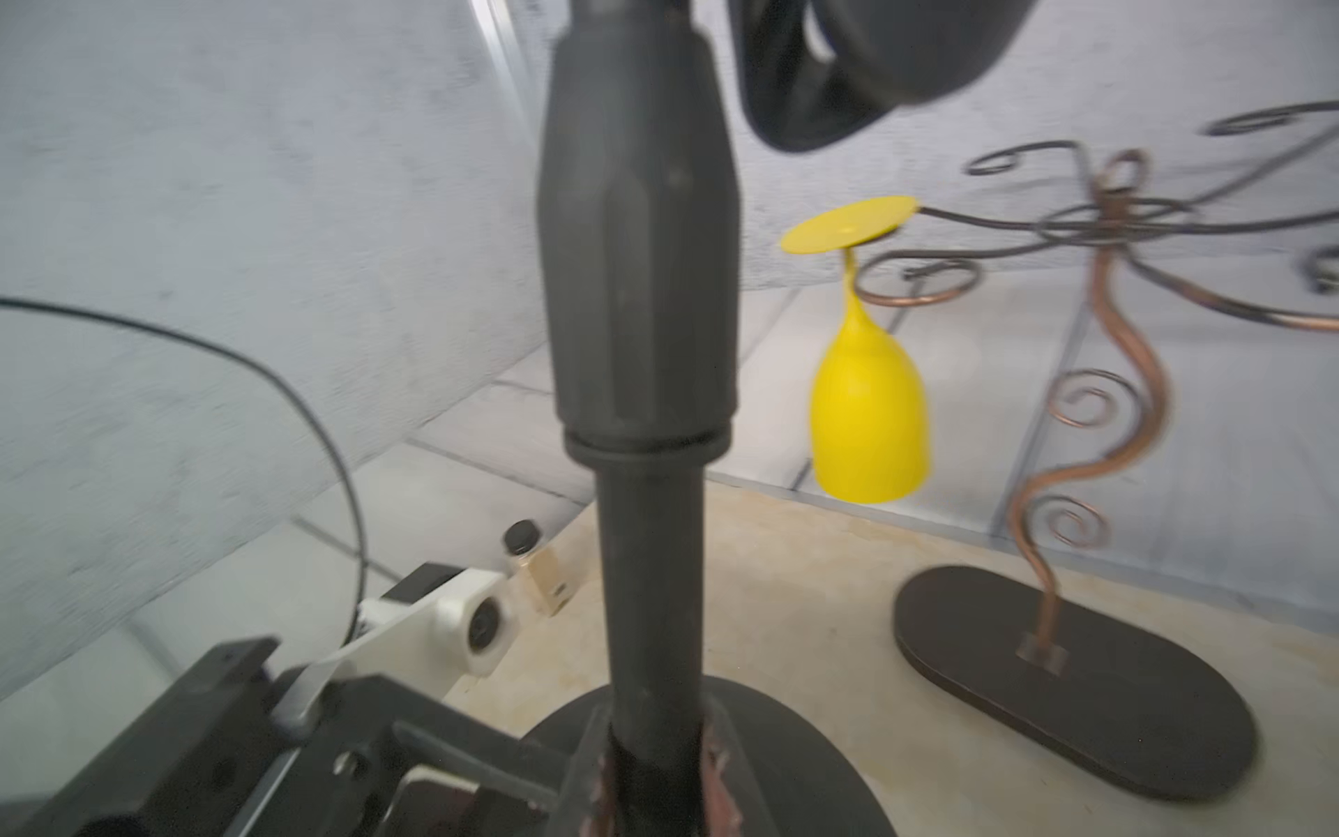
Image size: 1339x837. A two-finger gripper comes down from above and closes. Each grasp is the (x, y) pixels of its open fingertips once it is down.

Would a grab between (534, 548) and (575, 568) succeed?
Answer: No

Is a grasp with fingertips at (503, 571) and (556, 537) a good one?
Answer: Yes

